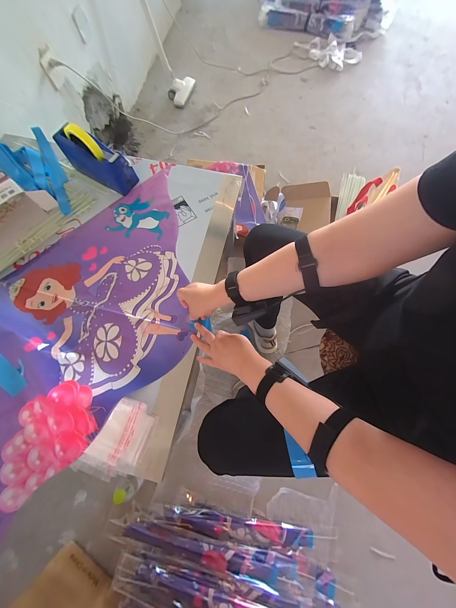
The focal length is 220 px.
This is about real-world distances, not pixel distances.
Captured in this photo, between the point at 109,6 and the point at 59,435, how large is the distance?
5.550ft

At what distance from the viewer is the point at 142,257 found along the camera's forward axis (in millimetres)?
573

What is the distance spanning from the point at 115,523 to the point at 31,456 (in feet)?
1.779

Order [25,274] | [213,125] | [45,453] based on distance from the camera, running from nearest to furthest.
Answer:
[45,453] → [25,274] → [213,125]

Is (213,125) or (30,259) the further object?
(213,125)

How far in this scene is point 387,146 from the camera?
1243 mm

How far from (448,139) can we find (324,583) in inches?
86.00

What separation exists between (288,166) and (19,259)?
1.279m

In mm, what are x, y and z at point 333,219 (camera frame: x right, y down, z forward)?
(519, -420, 1079)

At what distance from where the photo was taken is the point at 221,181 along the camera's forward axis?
2.103ft

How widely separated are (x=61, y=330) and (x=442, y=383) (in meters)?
0.749

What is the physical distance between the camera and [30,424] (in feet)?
1.453

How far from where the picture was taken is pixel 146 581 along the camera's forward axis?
26.77 inches

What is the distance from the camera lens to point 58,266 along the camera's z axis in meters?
0.560

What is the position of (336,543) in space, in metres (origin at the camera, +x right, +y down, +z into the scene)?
(0.368, 0.814, 0.749)

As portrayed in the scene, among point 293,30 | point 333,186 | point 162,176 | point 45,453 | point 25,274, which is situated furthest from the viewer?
point 293,30

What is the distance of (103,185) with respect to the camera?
62.8 cm

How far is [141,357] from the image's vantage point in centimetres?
50.3

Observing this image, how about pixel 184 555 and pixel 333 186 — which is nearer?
pixel 184 555

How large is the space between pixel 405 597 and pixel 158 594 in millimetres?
733

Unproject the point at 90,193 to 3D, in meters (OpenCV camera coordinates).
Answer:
(-0.391, -0.314, 0.614)

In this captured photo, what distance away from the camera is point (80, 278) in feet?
1.822

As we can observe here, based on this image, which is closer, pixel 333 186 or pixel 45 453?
pixel 45 453
